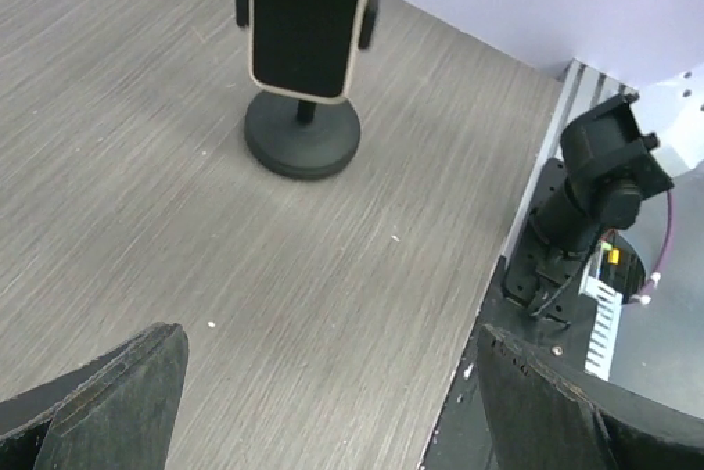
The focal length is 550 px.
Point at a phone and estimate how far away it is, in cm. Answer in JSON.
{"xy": [305, 2], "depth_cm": 35.0}
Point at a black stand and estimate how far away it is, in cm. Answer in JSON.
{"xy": [300, 140], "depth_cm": 50.9}
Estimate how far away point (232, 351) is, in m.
0.41
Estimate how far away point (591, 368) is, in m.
0.48
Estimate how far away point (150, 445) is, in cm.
11.9
